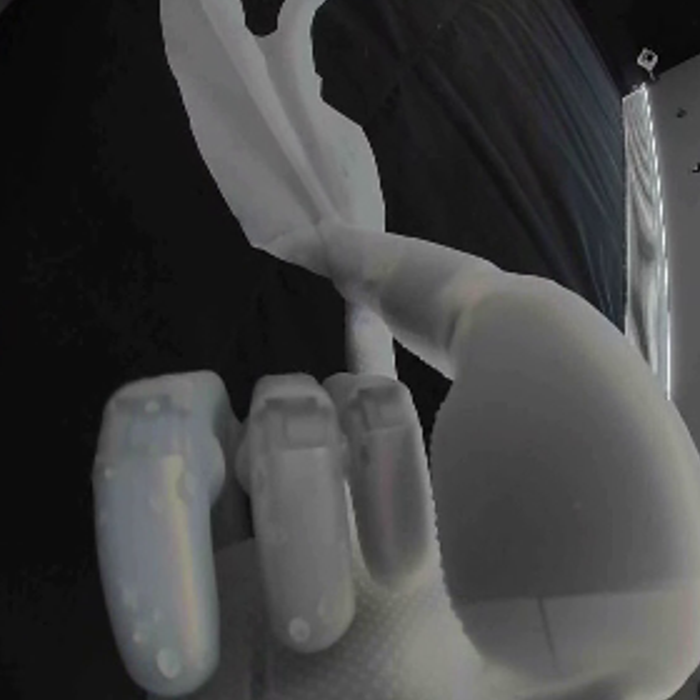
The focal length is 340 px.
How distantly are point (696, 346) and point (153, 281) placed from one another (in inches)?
70.47

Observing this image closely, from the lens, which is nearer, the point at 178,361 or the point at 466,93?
the point at 178,361

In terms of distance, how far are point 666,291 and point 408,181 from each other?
1438mm

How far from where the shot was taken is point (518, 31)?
1070 mm

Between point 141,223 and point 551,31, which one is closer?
point 141,223

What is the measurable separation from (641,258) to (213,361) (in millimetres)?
1956

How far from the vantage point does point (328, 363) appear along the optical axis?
560 mm

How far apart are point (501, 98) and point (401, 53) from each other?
0.439 m

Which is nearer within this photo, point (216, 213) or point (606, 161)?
point (216, 213)

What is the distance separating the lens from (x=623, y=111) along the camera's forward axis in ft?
5.849

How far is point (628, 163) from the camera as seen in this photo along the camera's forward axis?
1591 mm

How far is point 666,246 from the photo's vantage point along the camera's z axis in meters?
1.192

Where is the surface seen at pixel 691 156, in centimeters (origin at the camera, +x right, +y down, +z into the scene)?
(192.8, -94.7, 114.7)

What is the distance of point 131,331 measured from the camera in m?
0.423

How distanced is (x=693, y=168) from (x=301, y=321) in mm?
2202

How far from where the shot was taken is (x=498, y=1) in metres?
1.021

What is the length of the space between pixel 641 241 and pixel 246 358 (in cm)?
198.0

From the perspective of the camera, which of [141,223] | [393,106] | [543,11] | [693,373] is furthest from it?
[543,11]

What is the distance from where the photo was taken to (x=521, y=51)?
3.462 feet

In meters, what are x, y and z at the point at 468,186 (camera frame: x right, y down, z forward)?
(0.306, -0.355, 0.821)

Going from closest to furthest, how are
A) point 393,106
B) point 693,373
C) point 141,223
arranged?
point 141,223 < point 393,106 < point 693,373

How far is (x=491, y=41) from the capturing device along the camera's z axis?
953 mm

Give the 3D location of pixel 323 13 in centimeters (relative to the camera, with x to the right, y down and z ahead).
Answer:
(-9.4, -60.1, 62.7)
